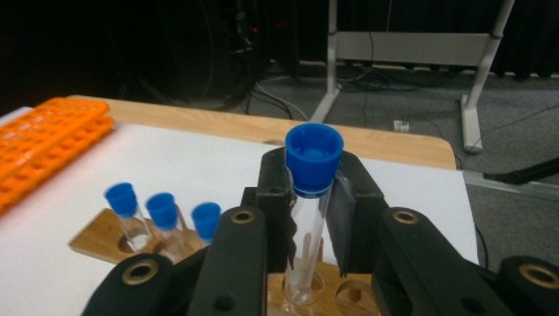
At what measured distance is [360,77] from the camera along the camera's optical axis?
75.93 inches

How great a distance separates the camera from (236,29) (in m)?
1.886

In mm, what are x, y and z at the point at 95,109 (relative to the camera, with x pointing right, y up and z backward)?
(-287, 75, -446)

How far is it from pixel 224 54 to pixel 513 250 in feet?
4.950

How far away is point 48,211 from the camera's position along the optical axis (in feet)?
1.134

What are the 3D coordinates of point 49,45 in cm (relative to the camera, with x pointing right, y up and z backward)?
(-97.6, 47.8, -121.0)

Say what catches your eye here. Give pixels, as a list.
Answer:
- blue cap [314,159]

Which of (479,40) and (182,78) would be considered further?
(182,78)

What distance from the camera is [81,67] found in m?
1.364

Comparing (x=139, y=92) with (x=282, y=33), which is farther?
(x=282, y=33)

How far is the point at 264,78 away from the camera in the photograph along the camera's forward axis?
6.908 feet

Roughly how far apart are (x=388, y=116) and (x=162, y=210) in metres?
1.564

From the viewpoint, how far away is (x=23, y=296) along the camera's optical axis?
0.262 meters

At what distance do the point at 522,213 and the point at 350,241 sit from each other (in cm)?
128.1

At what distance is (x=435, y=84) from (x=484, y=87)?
26.6 cm

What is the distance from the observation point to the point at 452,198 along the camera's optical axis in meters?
0.305

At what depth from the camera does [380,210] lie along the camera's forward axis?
7.6cm

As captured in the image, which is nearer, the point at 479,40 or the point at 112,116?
the point at 112,116
